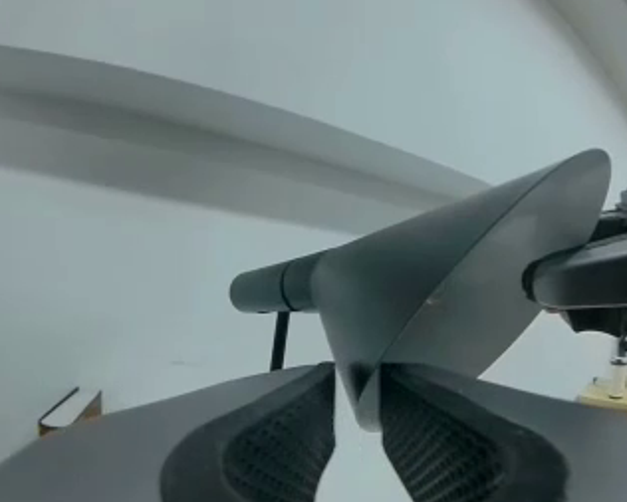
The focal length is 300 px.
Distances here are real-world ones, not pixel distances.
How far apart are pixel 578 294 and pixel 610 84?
325.5 cm

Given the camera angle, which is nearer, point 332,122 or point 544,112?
point 332,122

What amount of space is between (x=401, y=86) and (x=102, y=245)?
0.683 metres

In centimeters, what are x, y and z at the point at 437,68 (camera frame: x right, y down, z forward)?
(30.9, -46.9, 63.9)

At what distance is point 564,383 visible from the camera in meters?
1.029

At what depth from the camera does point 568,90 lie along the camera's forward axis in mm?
1054

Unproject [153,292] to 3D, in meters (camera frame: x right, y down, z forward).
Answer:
(-0.293, 0.079, 0.532)

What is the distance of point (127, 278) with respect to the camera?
517mm

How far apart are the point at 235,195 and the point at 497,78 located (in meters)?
0.882

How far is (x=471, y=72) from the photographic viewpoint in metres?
0.700

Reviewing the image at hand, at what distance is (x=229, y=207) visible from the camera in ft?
1.960

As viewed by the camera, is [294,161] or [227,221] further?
[294,161]

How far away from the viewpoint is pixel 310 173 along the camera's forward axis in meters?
0.670

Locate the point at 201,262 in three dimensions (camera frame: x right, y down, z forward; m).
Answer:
(-0.214, 0.025, 0.569)

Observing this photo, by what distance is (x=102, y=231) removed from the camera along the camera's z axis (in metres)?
0.505

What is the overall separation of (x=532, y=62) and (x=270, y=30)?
116.3 centimetres

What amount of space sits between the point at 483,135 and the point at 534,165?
28.7 cm

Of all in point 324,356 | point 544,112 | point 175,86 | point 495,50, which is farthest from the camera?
point 544,112

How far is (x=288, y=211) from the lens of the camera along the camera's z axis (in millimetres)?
643

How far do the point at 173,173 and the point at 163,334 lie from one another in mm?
301

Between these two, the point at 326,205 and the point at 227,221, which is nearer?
the point at 227,221

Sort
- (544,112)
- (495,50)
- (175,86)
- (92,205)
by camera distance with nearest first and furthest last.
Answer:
(175,86) → (92,205) → (495,50) → (544,112)

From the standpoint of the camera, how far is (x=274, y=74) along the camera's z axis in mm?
471
